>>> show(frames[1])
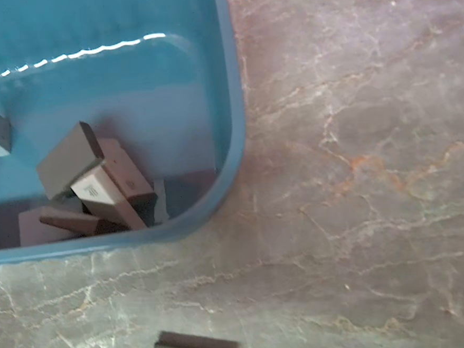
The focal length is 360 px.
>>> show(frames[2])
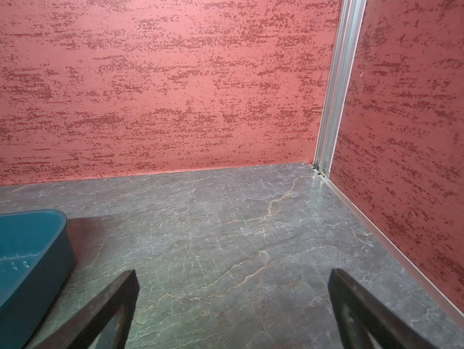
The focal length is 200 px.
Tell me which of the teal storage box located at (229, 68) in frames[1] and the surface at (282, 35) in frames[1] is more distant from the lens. the surface at (282, 35) in frames[1]
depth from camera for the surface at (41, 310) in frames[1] 19.7 cm
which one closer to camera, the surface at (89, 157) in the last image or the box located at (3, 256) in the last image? the box located at (3, 256) in the last image
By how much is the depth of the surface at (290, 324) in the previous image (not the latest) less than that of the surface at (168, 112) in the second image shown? 24.4 cm
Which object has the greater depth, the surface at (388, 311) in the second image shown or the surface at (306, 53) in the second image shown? the surface at (306, 53) in the second image shown
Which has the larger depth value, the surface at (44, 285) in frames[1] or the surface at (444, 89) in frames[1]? the surface at (444, 89) in frames[1]
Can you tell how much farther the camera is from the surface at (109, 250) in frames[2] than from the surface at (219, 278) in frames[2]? 3.9 cm
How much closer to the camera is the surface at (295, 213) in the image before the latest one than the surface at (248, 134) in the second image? 26.7 cm
